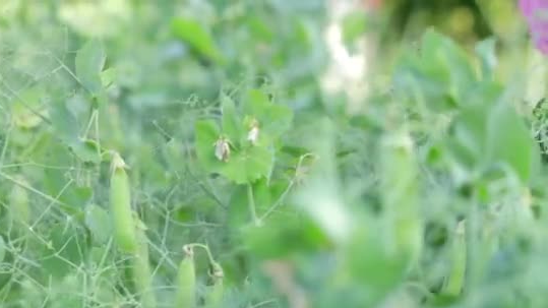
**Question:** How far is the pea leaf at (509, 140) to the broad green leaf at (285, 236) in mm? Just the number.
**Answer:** 180

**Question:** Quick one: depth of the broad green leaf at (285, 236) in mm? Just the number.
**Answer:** 826

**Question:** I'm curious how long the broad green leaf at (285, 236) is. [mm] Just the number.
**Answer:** 41

